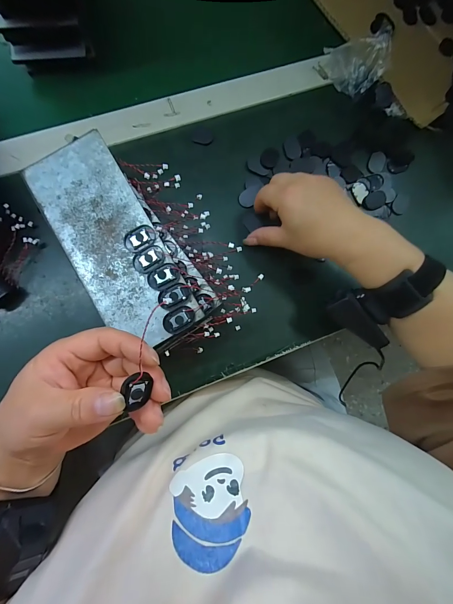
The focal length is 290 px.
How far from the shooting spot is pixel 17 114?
0.368m

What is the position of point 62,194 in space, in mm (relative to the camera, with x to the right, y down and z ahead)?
(-149, -97, 264)

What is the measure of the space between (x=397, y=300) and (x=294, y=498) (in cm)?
18.1

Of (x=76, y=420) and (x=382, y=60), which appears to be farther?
(x=382, y=60)

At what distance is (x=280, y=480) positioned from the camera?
0.689 ft

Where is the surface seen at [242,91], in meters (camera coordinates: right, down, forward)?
(0.020, -0.262, 0.364)

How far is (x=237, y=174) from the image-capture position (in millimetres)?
353

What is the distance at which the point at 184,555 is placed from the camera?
0.592 feet

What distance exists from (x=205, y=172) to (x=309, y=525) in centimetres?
34.5

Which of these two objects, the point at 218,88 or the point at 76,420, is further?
the point at 218,88

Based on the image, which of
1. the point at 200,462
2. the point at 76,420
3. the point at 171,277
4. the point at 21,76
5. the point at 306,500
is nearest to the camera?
the point at 76,420

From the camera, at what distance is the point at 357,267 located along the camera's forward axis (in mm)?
261

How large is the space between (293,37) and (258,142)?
0.808 ft

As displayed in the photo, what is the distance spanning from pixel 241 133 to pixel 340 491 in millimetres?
376

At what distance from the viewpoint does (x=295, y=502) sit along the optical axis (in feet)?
0.647

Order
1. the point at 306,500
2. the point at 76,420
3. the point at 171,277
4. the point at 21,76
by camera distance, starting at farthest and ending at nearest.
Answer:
the point at 21,76
the point at 171,277
the point at 306,500
the point at 76,420

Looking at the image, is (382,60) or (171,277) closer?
(171,277)

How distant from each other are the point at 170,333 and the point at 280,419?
12.9cm

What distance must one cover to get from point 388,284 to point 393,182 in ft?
0.614

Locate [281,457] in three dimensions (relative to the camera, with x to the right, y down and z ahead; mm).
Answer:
(42, 117, 220)

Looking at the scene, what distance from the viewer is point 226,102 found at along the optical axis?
36.1 centimetres

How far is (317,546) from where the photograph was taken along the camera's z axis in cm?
17.5

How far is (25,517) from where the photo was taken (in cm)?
19.7
